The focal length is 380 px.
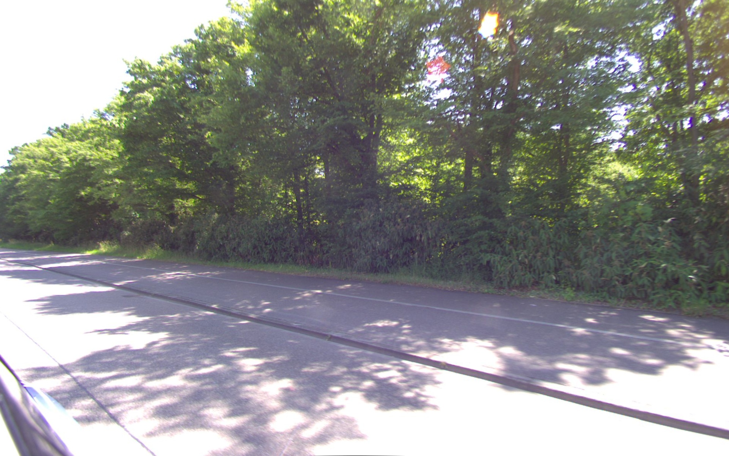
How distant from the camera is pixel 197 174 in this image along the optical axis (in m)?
22.5

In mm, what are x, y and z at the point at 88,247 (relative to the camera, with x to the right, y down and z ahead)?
(-22686, 1729, 31770)

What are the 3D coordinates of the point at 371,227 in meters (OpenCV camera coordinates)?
(0.39, 0.03, 11.66)

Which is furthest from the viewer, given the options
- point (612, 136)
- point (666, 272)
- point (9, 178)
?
point (9, 178)

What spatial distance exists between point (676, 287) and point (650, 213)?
1554mm

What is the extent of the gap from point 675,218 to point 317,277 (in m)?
9.26

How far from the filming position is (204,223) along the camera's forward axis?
1907cm

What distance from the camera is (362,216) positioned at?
12796 mm

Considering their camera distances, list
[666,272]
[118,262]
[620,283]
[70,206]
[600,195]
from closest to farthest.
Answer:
[666,272] → [620,283] → [600,195] → [118,262] → [70,206]

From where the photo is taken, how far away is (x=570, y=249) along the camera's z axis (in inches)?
355

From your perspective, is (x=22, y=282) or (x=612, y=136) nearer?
(x=612, y=136)

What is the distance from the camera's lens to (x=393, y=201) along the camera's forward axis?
12110mm

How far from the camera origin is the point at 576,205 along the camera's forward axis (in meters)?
10.4

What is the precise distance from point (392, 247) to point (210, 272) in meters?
7.20

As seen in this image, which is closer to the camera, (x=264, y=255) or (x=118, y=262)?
(x=264, y=255)

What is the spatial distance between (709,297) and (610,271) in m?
1.69

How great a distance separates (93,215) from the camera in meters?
38.6

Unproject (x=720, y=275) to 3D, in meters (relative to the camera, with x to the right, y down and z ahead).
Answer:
(7.03, 0.93, 7.37)

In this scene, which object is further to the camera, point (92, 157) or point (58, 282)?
point (92, 157)

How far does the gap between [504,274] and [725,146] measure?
15.7ft

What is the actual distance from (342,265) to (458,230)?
17.7 feet

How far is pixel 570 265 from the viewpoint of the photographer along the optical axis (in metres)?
8.61

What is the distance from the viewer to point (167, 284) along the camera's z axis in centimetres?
1147
